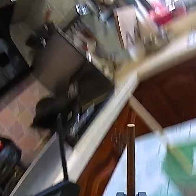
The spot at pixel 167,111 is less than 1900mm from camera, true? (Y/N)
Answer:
Y
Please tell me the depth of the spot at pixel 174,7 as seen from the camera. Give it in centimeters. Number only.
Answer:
143.7
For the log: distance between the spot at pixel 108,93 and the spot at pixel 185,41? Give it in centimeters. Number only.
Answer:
55.6
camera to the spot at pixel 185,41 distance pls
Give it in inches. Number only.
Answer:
41.9
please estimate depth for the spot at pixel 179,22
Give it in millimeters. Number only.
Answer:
1397
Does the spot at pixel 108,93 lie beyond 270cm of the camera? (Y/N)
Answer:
N
